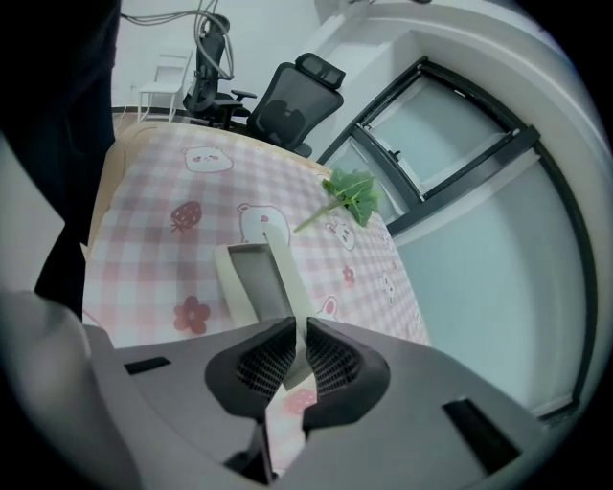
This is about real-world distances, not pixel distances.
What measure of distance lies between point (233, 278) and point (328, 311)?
13.8 cm

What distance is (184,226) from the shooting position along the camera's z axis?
13.7cm

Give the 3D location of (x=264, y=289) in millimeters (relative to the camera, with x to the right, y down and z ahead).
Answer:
(-43, 48, 151)

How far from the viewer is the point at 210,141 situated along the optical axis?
21.4 cm

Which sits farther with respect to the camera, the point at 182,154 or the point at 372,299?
the point at 372,299

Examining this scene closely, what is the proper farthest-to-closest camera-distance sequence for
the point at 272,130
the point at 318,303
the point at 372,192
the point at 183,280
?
the point at 272,130 → the point at 372,192 → the point at 318,303 → the point at 183,280

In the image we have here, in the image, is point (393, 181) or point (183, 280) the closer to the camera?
point (183, 280)

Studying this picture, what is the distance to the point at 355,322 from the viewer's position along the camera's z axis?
0.220m

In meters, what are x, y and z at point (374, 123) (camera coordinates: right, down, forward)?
(0.573, -1.007, 0.911)

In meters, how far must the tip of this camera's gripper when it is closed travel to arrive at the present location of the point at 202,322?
0.092

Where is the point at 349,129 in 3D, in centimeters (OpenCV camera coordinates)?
(38.5, -100.4, 101.8)

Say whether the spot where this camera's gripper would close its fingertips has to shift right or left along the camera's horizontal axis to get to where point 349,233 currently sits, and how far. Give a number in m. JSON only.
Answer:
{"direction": "right", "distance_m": 0.114}

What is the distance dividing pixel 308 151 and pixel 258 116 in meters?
0.564

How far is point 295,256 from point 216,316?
129 millimetres

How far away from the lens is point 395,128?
0.797 metres

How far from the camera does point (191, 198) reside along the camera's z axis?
0.154 meters

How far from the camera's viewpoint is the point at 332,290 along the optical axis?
0.223 m

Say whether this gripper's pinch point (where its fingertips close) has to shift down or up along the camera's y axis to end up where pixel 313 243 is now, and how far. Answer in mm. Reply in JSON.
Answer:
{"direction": "up", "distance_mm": 57}

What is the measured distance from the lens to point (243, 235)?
178mm

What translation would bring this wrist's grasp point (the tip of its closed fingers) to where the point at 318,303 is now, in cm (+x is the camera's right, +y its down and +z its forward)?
(2.7, 2.9, 9.0)

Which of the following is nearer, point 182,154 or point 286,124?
point 182,154

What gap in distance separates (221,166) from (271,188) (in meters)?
0.095

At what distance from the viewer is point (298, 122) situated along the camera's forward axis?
86.4cm

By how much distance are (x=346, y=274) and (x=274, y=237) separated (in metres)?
0.149

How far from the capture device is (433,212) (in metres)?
0.630

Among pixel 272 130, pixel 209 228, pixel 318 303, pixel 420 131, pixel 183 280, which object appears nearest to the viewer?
pixel 183 280

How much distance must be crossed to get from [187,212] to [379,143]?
130.4 cm
